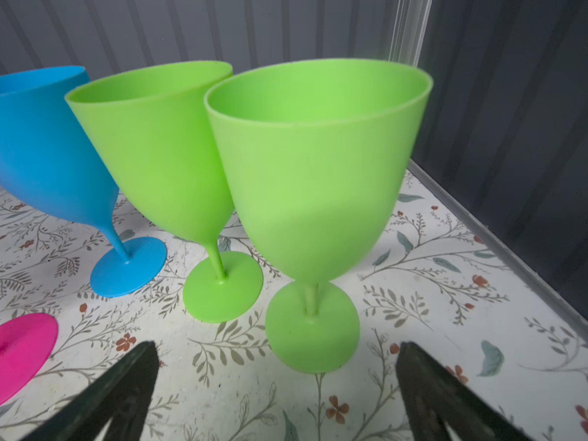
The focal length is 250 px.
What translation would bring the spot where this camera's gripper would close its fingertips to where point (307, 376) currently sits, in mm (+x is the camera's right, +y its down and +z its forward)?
(16, 53, 79)

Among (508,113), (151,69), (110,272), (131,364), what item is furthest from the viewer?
(508,113)

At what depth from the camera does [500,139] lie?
0.304 meters

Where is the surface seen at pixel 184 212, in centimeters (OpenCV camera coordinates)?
(-6.2, -0.4, 13.5)

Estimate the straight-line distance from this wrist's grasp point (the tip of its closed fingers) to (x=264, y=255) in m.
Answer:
0.042

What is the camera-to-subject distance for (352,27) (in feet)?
1.351

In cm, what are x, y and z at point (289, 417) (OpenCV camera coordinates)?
(-0.3, 11.6, 15.8)

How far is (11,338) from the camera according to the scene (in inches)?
7.61

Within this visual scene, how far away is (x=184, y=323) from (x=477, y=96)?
413 millimetres

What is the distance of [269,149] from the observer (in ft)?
0.236

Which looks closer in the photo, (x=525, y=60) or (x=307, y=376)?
(x=307, y=376)

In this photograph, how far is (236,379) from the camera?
0.567 feet

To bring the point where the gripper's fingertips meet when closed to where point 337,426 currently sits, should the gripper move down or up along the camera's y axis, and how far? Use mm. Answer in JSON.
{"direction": "down", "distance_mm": 68}

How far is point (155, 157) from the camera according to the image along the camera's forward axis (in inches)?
4.32

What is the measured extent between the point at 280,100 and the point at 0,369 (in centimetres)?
27.9

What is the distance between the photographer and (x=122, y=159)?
11.0 cm

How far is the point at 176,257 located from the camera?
0.256 meters

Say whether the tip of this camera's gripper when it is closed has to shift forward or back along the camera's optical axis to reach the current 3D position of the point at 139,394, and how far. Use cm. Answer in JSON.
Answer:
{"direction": "back", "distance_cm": 1.9}

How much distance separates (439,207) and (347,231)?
25.6cm

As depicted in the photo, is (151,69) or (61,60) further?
(61,60)

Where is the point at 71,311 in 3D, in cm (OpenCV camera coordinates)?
(-20.2, 7.8, 21.2)

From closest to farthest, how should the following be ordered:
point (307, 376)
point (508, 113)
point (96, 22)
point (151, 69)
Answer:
point (151, 69), point (307, 376), point (508, 113), point (96, 22)

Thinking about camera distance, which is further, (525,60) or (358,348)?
(525,60)

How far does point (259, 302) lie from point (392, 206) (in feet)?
0.501

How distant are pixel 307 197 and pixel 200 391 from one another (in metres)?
0.160

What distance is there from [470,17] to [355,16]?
16.5 centimetres

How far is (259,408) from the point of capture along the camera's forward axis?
0.527ft
